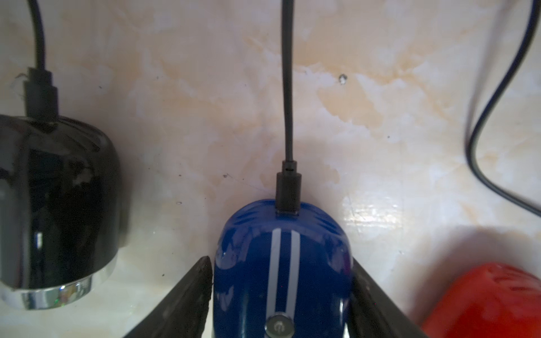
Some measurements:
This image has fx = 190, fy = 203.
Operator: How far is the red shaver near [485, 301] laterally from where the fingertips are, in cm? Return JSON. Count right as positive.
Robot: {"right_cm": 8.7}
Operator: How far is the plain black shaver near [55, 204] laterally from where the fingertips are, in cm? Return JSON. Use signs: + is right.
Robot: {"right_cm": -7.8}
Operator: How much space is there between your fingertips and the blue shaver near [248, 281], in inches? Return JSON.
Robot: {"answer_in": 1.3}
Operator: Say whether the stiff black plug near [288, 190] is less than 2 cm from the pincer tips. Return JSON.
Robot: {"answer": false}
